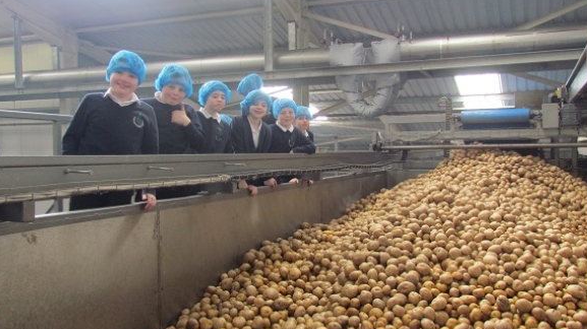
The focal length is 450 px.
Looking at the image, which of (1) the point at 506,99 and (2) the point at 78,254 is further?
(1) the point at 506,99

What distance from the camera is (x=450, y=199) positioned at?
10.5 ft

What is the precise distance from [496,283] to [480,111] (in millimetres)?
3362

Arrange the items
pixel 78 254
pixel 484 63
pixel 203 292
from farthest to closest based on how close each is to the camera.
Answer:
pixel 484 63, pixel 203 292, pixel 78 254

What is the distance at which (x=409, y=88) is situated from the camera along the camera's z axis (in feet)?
34.9

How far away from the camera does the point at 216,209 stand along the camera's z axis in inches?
93.8

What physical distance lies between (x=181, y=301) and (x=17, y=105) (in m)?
10.6

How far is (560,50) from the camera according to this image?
5.65 m

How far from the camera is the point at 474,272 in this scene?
2137 mm

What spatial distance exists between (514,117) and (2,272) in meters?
4.82

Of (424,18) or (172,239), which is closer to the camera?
(172,239)

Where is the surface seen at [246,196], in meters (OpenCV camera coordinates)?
(-0.28, 0.19, 2.65)

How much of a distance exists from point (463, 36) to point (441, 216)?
428 centimetres

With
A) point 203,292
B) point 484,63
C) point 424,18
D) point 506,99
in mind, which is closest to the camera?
point 203,292

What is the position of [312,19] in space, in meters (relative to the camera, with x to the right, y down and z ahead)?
(0.34, -2.54, 7.89)

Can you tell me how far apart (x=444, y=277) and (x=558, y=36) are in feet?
16.3

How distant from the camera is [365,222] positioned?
3.16 m

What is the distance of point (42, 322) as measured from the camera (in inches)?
58.0

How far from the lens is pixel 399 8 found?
7.31 meters

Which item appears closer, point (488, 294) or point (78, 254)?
point (78, 254)

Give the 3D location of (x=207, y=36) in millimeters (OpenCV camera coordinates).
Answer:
(-1699, -2529, 8857)

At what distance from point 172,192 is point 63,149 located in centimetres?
60

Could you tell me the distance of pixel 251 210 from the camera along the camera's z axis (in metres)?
2.74
